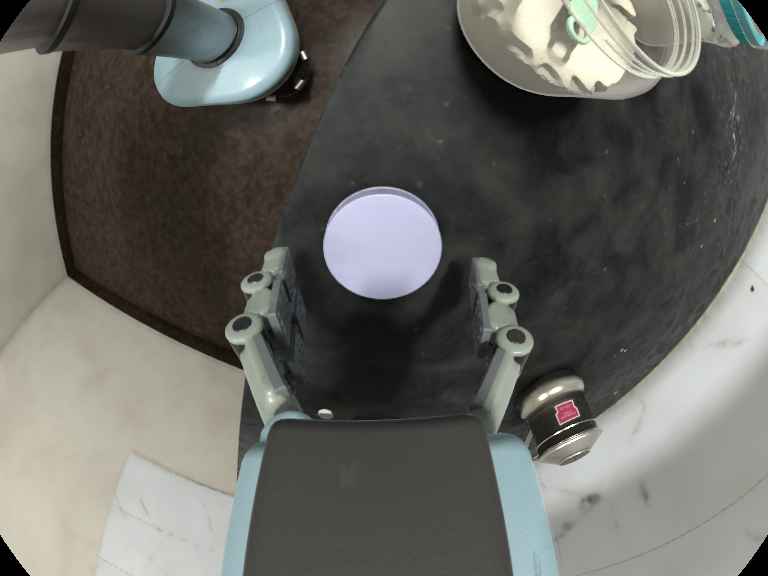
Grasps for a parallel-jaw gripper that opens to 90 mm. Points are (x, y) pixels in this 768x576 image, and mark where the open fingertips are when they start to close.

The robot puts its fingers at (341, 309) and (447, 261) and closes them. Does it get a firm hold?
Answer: No

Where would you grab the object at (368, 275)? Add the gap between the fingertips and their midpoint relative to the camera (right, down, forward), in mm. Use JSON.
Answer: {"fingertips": [[314, 244], [449, 243]], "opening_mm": 90, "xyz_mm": [-1, -30, 179]}

